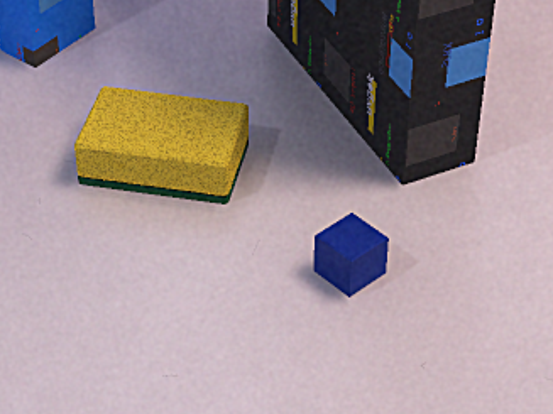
the block at (350,254) depth value (centimeters) ... 83.6
pixel (330,7) compared to pixel (68,348), nearer ... pixel (68,348)
depth of the sponge at (163,144) (centimeters) ... 90.6
Euclidean distance pixel (513,9) to the sponge at (163,144) (centimeters) ... 31.6
pixel (513,125) observed depth (centimeters) ... 97.4
lens-to-pixel (87,9) distance (centimeters) ... 104.0
the block at (350,254) / pixel (330,7) distance (centimeters) ... 19.3
